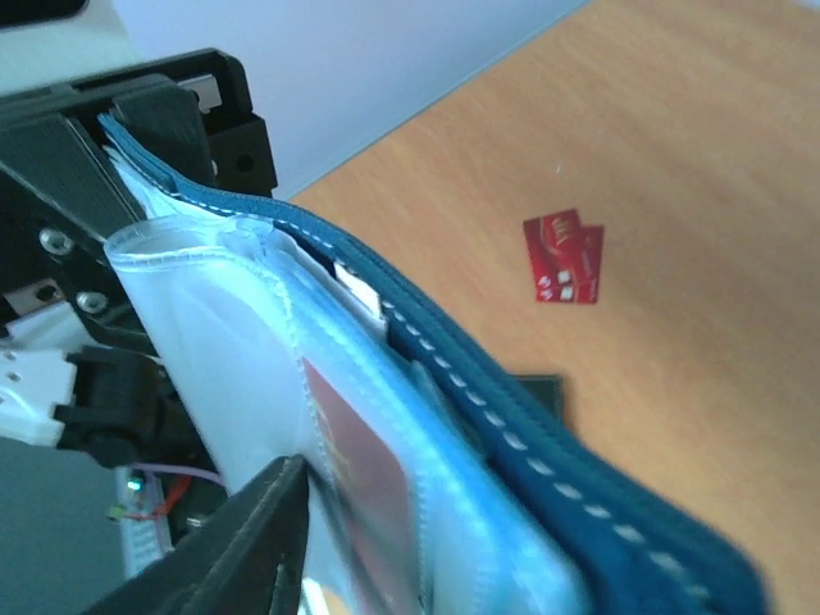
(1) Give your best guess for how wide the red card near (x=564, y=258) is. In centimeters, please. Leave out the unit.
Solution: 6
